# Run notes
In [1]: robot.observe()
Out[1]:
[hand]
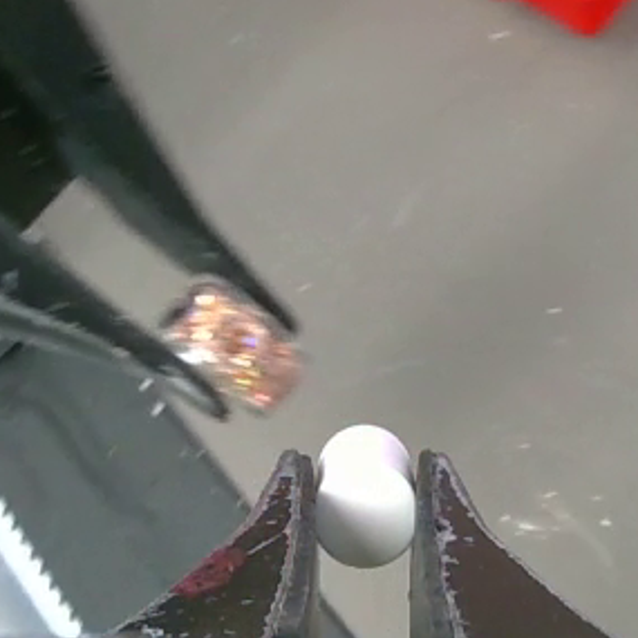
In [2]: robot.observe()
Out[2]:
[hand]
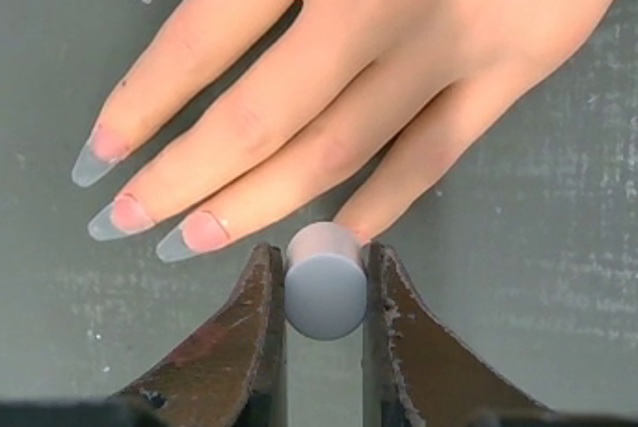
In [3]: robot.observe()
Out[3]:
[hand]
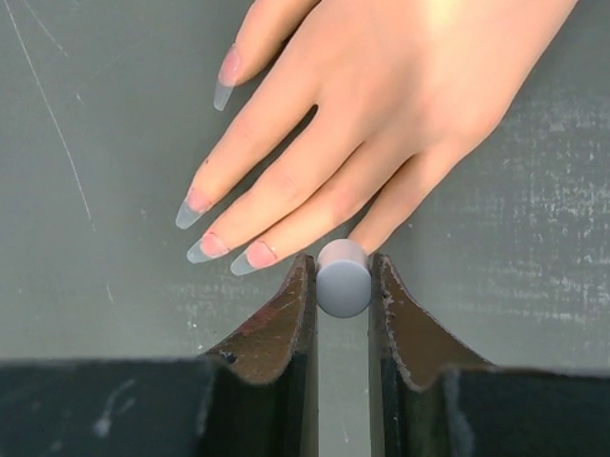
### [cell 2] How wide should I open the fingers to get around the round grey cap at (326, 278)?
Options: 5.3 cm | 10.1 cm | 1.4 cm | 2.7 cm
1.4 cm

